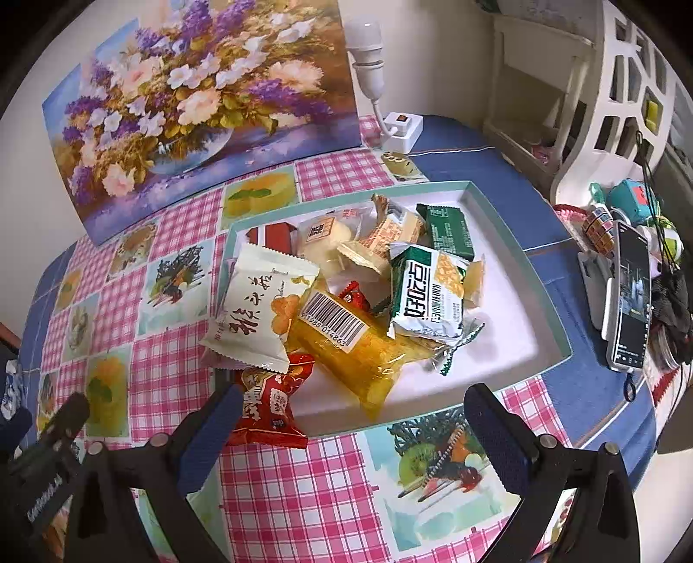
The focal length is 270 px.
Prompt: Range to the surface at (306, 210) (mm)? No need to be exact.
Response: approx. 285 mm

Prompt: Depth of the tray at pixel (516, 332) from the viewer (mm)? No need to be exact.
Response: approx. 212 mm

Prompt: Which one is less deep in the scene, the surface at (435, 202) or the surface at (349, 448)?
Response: the surface at (349, 448)

